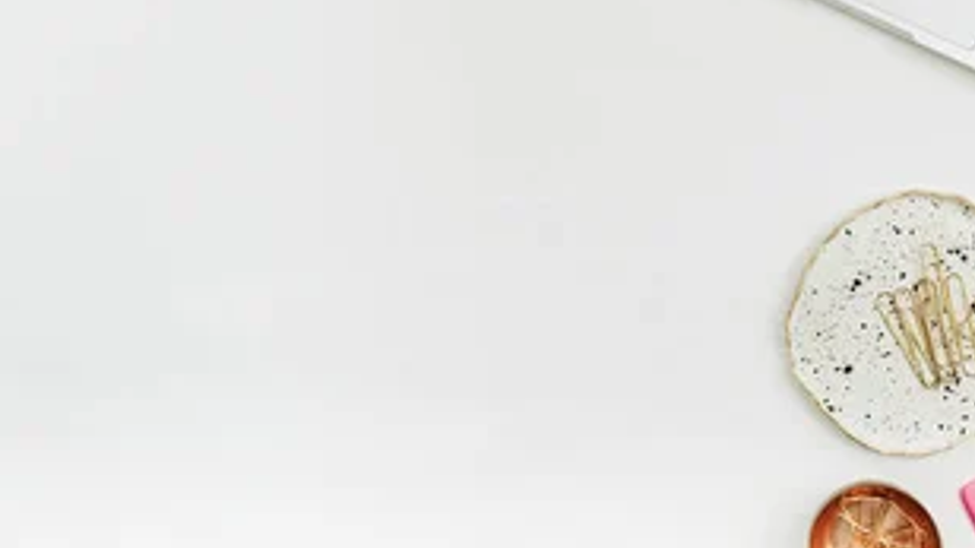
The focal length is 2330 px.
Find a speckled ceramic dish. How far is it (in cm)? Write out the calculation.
Pixel: (872, 353)
Endpoints: (859, 441), (973, 204)
Apparent size = √((973 - 859)² + (441 - 204)²) = 263 px
True size ≈ 12.8 cm
Distance from the camera = focal length × true size / apparent size = 2330 × 12.8 / 263 = 113.4 cm
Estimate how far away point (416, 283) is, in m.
1.157
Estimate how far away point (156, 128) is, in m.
1.173
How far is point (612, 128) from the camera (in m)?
1.155
